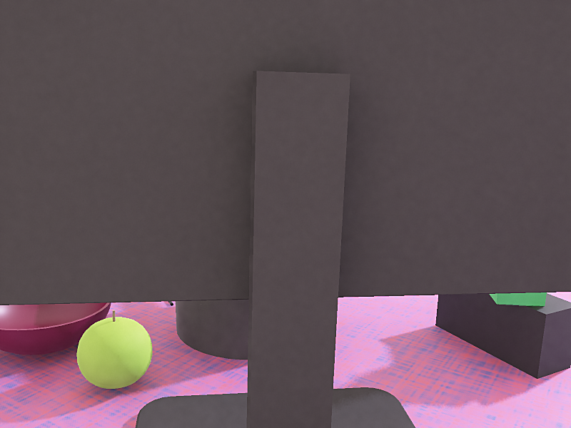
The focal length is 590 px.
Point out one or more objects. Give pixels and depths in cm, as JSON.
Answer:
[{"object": "block", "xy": [512, 330], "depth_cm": 58.8}]

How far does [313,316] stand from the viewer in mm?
375

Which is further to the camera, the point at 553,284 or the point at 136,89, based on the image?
the point at 553,284

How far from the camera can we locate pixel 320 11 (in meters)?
0.358

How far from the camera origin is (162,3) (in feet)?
1.129

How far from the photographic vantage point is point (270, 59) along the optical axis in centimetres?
36.0

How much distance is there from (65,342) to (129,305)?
0.152 m

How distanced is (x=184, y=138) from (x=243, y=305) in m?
0.249

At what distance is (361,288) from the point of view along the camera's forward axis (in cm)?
40.4

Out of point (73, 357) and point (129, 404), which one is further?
point (73, 357)

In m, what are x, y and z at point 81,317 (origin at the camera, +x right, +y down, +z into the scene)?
(-0.226, 0.115, 0.649)

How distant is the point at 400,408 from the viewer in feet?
1.609

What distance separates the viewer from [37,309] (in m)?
0.654

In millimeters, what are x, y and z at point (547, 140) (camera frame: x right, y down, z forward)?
(178, -50, 399)

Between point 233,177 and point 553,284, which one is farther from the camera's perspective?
point 553,284

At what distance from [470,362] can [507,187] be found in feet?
0.855

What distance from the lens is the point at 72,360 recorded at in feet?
1.884

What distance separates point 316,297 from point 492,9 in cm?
21.5
